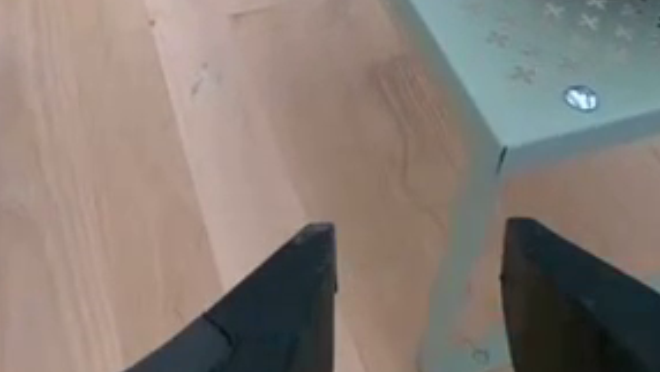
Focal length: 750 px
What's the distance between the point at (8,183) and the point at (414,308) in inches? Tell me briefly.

The 3D distance between the point at (8,183) and the point at (414,308) comes to 8.1 inches.

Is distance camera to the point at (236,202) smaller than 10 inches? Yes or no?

no

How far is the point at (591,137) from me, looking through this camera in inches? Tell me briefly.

Measured from the camera, the point at (591,137) is 8.1 inches away.

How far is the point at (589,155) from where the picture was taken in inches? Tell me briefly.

The point at (589,155) sits 15.4 inches from the camera.

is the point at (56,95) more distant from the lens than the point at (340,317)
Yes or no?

yes

